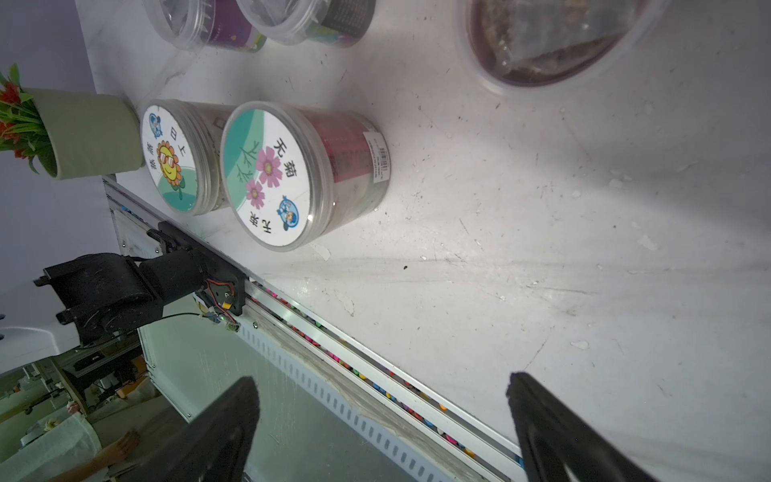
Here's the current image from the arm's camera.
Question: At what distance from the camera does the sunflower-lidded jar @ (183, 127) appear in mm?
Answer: ~190 millimeters

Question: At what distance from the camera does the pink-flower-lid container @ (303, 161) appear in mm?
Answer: ~142 millimeters

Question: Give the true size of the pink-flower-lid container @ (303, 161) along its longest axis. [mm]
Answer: ~114 millimeters

